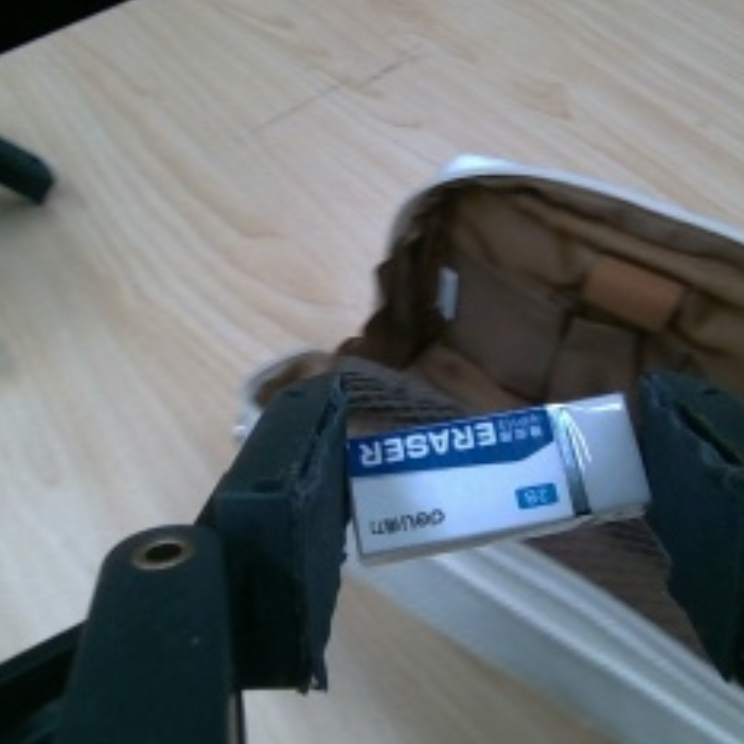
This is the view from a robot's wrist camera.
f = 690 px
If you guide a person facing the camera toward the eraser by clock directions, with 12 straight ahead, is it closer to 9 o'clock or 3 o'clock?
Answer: 9 o'clock
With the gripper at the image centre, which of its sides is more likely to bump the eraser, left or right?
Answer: right
